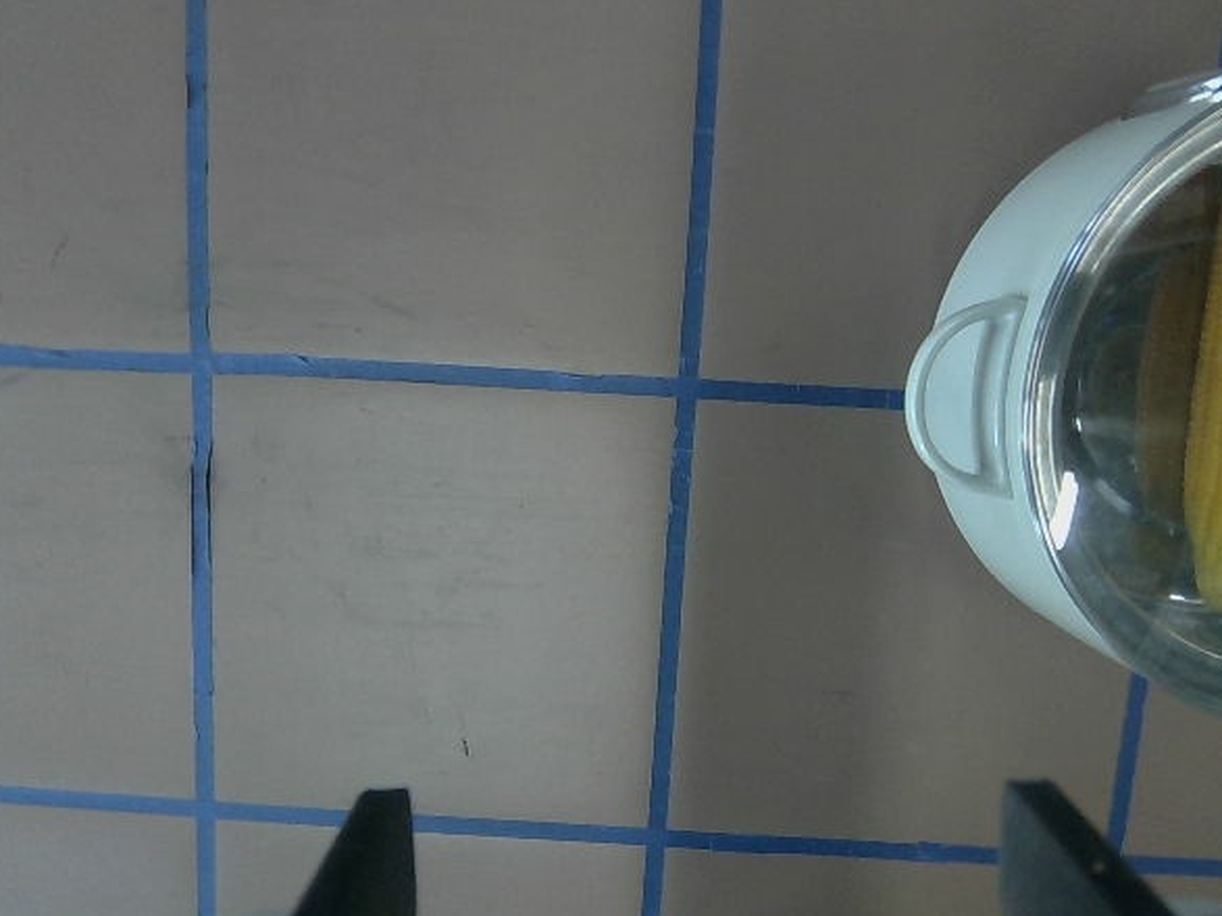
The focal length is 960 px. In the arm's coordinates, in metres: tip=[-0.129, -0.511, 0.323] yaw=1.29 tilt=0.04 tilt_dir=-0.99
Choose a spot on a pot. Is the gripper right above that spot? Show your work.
Pot: at (1037, 373)
Spot straight below the gripper: (668, 487)
Error right in the picture ~ 0.126 m
Error up in the picture ~ 0.062 m
Picture right, in the arm's axes = (cos(yaw), sin(yaw)) = (cos(1.29), sin(1.29)) = (0.277, 0.961)
Picture up, in the arm's axes = (-sin(yaw), cos(yaw)) = (-0.961, 0.277)
Move = error right * picture right + error up * picture up = 0.126 * (0.277, 0.961) + 0.062 * (-0.961, 0.277) = (-0.025, 0.138) m
Goal = tip + move = (-0.129, -0.511) + (-0.025, 0.138) = (-0.154, -0.373) m
Length of the move = sqrt((-0.025)**2 + 0.138**2) = 0.140 m
Lined up (within 0.02 m)? 0.140 >= 0.02, so no
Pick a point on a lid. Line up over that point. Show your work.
Lid: at (1129, 469)
Spot straight below the gripper: (668, 487)
Error right in the picture ~ 0.208 m
Error up in the picture ~ 0.014 m
Picture right, in the arm's axes = (cos(yaw), sin(yaw)) = (cos(1.29), sin(1.29)) = (0.277, 0.961)
Picture up, in the arm's axes = (-sin(yaw), cos(yaw)) = (-0.961, 0.277)
Move = error right * picture right + error up * picture up = 0.208 * (0.277, 0.961) + 0.014 * (-0.961, 0.277) = (0.044, 0.204) m
Goal = tip + move = (-0.129, -0.511) + (0.044, 0.204) = (-0.085, -0.307) m
Length of the move = sqrt(0.044**2 + 0.204**2) = 0.209 m
Lined up before the move (within 0.02 m)? 0.209 >= 0.02, so no
